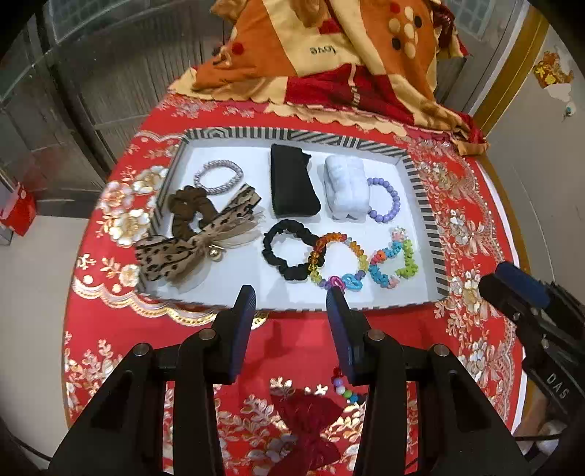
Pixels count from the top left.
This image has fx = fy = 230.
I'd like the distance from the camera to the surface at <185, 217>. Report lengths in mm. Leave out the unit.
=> 227
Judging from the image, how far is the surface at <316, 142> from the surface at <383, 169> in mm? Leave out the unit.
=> 113
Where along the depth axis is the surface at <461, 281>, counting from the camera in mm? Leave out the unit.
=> 254
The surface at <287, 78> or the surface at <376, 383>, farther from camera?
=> surface at <287, 78>
